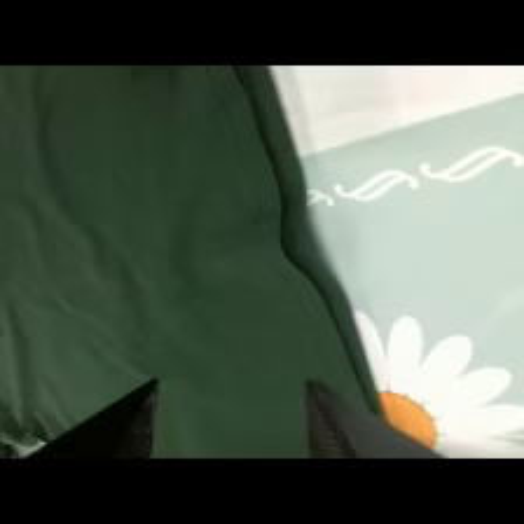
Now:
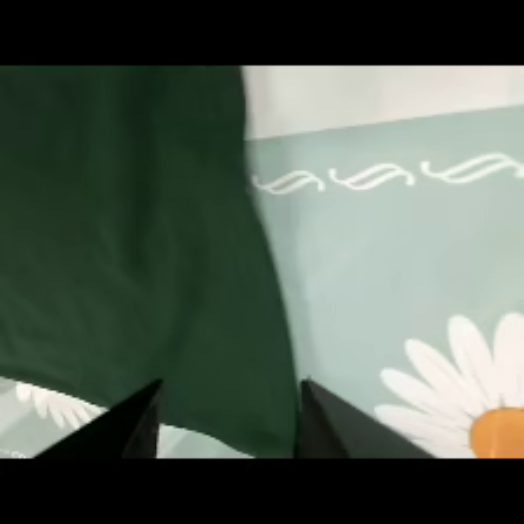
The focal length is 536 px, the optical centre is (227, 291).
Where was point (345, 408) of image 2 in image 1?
on the gripper
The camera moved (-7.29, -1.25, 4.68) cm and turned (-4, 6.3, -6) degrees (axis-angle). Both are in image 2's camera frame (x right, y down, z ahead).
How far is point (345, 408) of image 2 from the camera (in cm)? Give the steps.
In image 1: it moves with the camera, so can't triangulate
Depth by eye: about 16.7 cm
